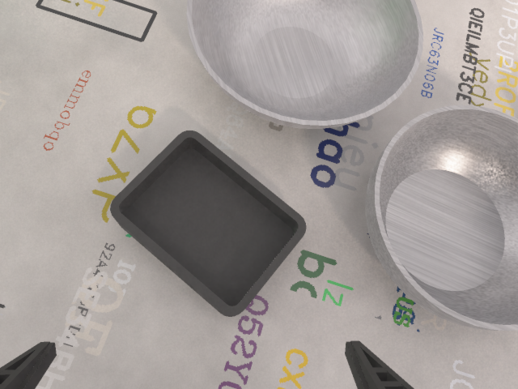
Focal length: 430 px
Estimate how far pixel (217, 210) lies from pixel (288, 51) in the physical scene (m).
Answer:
0.128 meters
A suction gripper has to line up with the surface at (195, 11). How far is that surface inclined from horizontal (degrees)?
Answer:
71 degrees
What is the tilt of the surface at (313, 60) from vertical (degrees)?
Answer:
90 degrees
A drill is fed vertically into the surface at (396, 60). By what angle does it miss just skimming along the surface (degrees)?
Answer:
27 degrees
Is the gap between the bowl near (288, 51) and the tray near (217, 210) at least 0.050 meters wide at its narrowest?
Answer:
no
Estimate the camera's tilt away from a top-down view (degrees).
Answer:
19 degrees
